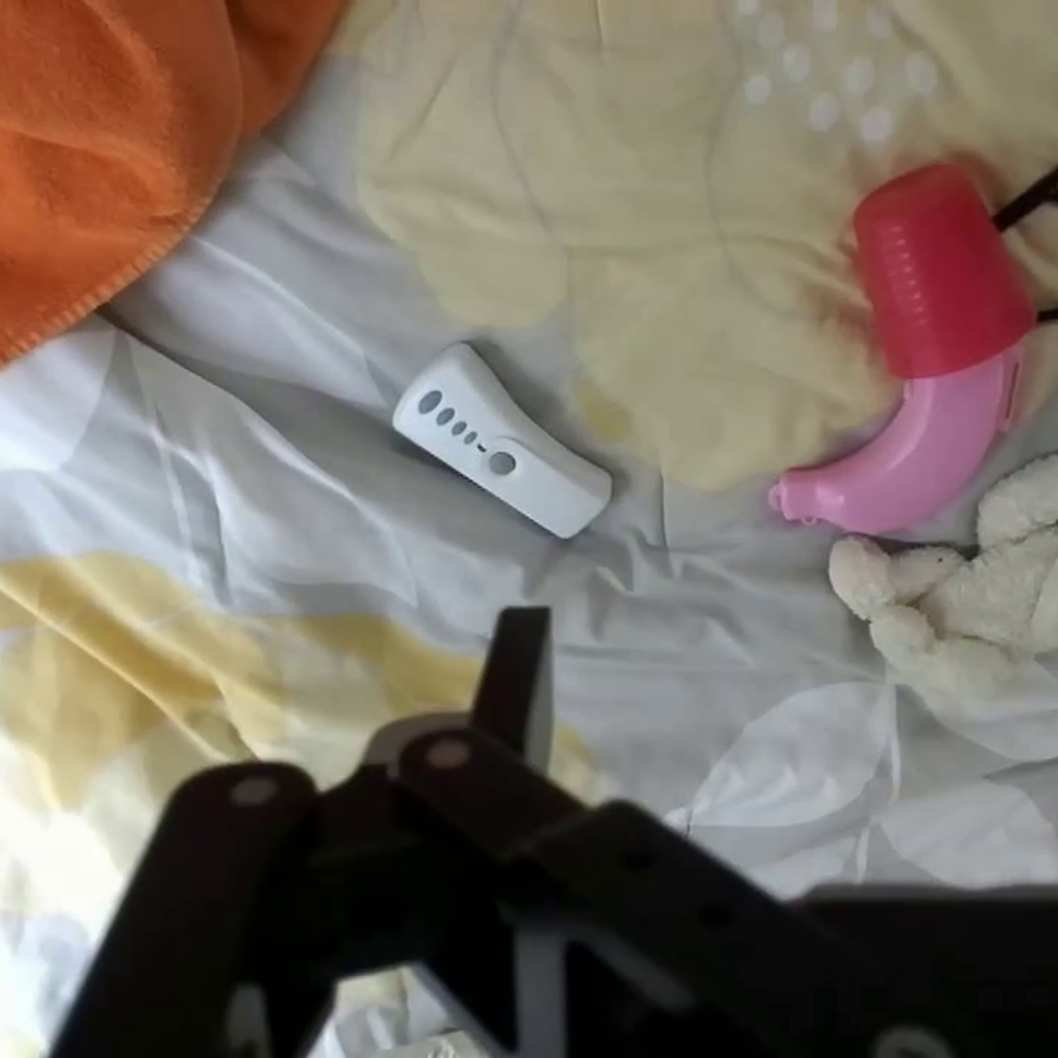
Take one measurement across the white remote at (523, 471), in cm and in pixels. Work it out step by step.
Physical size ≈ 12.9 cm
Opposite edges: (418, 375), (583, 527)
Apparent size = sqrt((583 - 418)^2 + (527 - 375)^2) = 224 px
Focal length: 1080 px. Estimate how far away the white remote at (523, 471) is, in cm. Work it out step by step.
Depth = focal length * physical size / apparent size = 1080 * 12.9 / 224 = 62.2 cm
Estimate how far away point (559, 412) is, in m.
0.617
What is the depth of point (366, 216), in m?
0.552
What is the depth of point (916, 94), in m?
0.521
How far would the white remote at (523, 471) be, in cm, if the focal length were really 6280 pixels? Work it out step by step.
Depth = focal length * physical size / apparent size = 6280 * 12.9 / 224 = 361.7 cm
